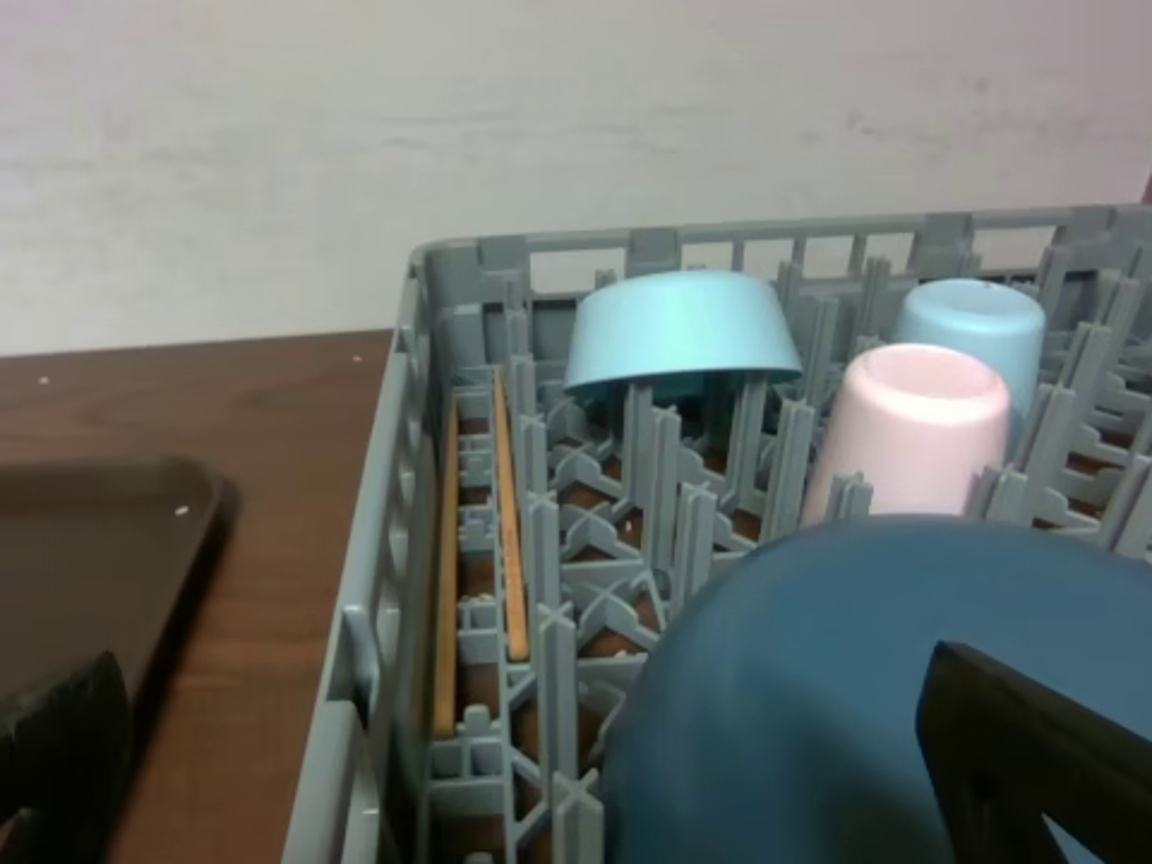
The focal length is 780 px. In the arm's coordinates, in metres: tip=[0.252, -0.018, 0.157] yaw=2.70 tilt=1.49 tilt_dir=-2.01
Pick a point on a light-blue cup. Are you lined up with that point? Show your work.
Light-blue cup: pixel (970, 315)
Spot straight below the gripper: below the image
Gap right in the image ≈ 0.186 m
Gap up in the image ≈ 0.246 m
Image right, in the arm's axes = (cos(yaw), sin(yaw)) = (cos(2.70), sin(2.70)) = (-0.904, 0.427)
Image up, in the arm's axes = (-sin(yaw), cos(yaw)) = (-0.427, -0.904)
Move = gap right · image right + gap up · image up = 0.186 · (-0.904, 0.427) + 0.246 · (-0.427, -0.904) = (-0.273, -0.143) m
New position = tip + move = (0.252, -0.018) + (-0.273, -0.143) = (-0.021, -0.161) m
Distance to move = √((-0.273)² + (-0.143)²) = 0.308 m
Lined up (within 0.02 m)? 0.308 ≥ 0.02, so no
